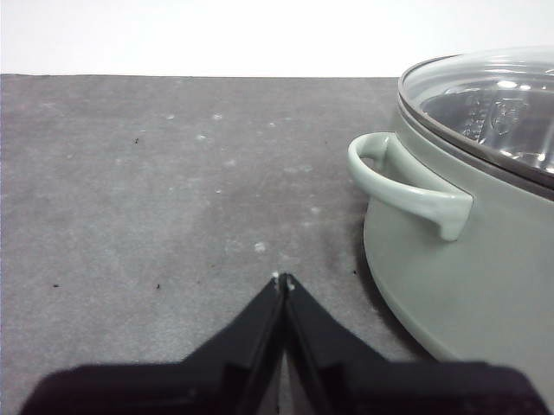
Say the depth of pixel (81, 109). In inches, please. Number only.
22.4
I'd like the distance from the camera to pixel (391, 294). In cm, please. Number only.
23.9
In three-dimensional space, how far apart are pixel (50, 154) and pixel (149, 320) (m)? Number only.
0.295
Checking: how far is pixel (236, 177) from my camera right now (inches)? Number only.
16.6
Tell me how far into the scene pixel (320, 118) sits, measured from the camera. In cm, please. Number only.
56.8
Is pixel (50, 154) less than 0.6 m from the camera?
yes
